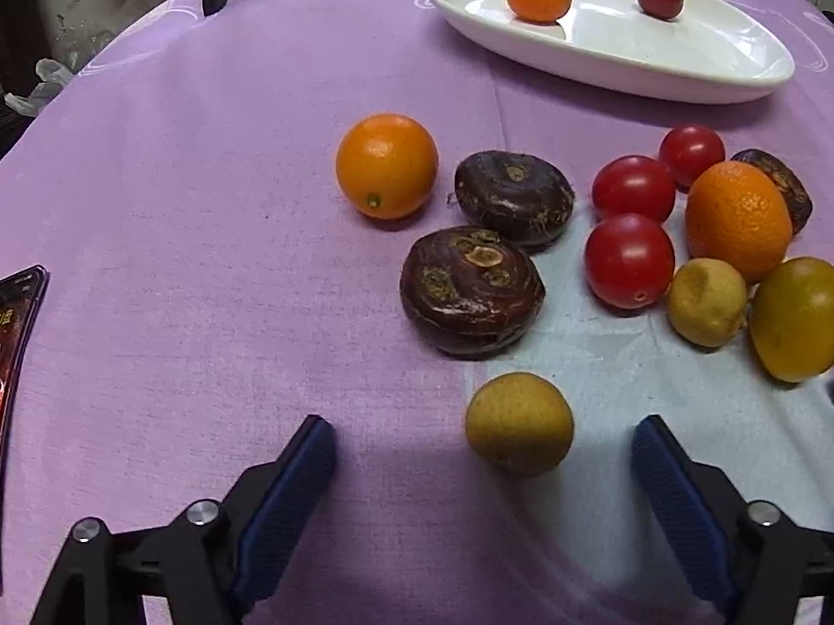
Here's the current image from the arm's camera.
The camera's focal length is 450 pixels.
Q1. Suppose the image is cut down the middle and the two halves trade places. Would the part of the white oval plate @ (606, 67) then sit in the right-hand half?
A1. no

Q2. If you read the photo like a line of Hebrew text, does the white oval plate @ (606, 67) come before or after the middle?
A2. before

